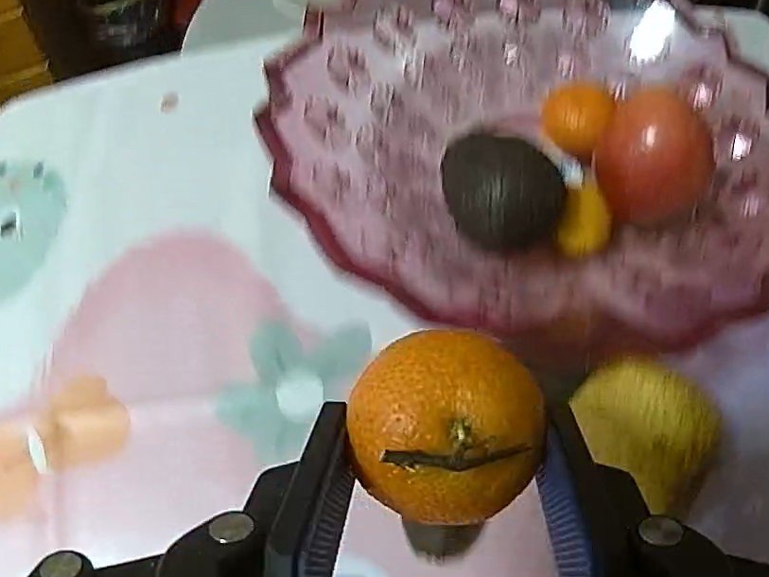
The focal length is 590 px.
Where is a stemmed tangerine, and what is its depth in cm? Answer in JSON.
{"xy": [445, 425], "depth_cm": 10.1}
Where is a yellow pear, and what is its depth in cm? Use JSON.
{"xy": [644, 417], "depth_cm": 18.1}
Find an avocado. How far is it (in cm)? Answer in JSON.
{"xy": [500, 191], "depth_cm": 24.3}
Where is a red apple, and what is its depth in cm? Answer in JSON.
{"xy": [652, 155], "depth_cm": 24.6}
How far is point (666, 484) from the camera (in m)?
0.173
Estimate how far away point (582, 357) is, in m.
0.189
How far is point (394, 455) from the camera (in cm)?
9.8
